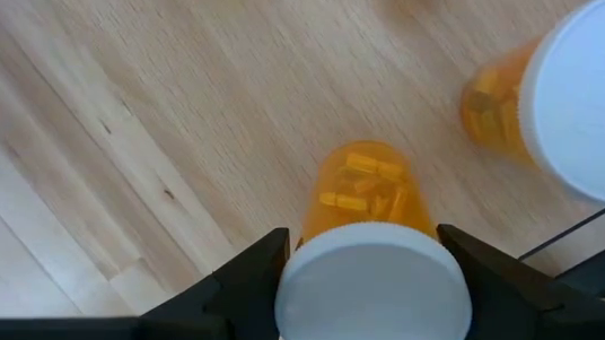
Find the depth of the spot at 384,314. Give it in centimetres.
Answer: About 8 cm.
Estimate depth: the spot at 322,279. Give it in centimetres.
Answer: About 8 cm.
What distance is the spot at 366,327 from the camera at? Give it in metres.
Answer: About 0.09 m.
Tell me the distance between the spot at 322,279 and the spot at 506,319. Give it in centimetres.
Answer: About 4 cm.
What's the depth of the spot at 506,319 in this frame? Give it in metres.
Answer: About 0.07 m.
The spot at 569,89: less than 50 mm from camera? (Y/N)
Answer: N.
